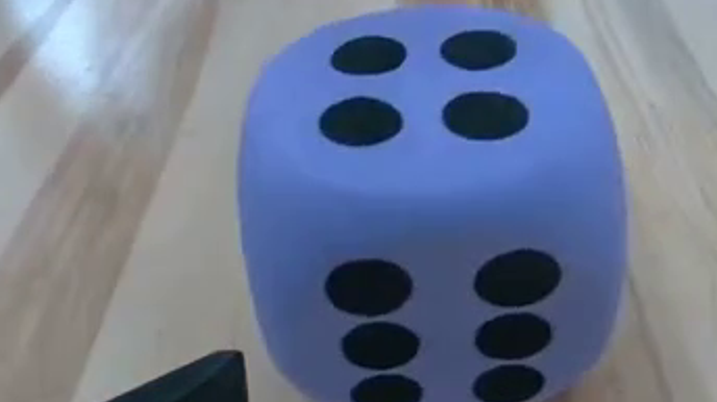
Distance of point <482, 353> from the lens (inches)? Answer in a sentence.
The depth of point <482, 353> is 5.7 inches.
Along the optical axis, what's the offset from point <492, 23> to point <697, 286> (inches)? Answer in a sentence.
Point <697, 286> is farther from the camera than point <492, 23> by 1.2 inches.
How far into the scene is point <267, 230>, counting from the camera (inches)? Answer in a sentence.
The camera sees point <267, 230> at a depth of 5.3 inches.
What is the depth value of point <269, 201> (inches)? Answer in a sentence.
Point <269, 201> has a depth from the camera of 5.2 inches.
